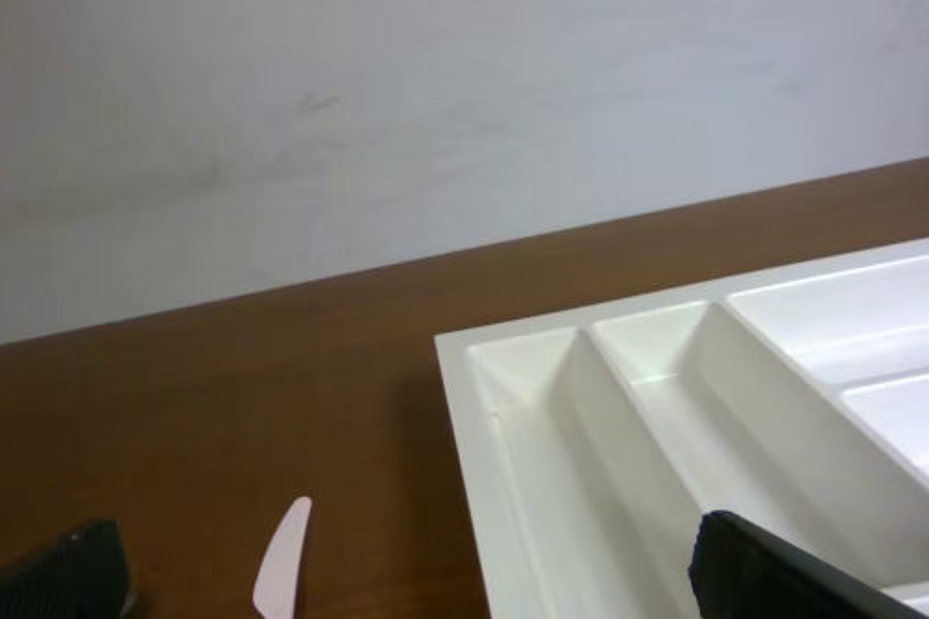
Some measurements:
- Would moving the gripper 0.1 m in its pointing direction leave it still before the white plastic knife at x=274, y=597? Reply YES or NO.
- YES
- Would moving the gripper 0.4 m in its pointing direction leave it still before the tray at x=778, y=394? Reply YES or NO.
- NO
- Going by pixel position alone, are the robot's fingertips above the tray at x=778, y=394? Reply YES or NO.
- NO
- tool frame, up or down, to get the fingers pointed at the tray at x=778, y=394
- down
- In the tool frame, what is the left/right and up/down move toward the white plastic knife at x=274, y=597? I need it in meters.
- 0.069 m left and 0.176 m down
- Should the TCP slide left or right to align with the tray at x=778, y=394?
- right
